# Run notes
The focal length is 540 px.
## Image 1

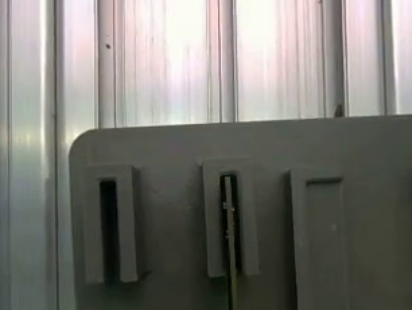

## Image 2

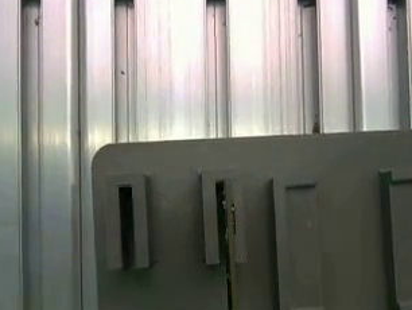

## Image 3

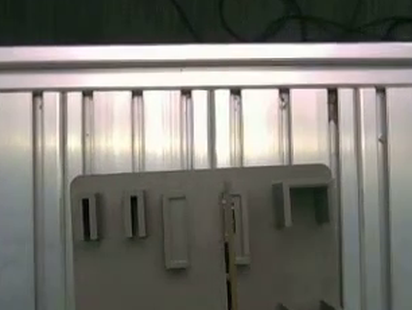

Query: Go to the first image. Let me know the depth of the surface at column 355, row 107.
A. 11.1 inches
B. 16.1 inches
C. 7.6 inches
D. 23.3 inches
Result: C. 7.6 inches
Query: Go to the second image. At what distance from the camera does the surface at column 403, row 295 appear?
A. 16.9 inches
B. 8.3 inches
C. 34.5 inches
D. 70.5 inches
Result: B. 8.3 inches
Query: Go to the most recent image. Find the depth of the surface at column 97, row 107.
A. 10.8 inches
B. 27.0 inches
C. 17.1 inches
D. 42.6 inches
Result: C. 17.1 inches
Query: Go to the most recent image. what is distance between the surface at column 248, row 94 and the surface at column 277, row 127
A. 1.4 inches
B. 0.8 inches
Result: A. 1.4 inches
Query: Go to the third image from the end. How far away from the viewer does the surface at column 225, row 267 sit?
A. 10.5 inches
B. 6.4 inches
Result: B. 6.4 inches
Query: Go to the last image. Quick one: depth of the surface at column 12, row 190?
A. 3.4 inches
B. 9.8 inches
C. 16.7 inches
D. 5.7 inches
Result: C. 16.7 inches
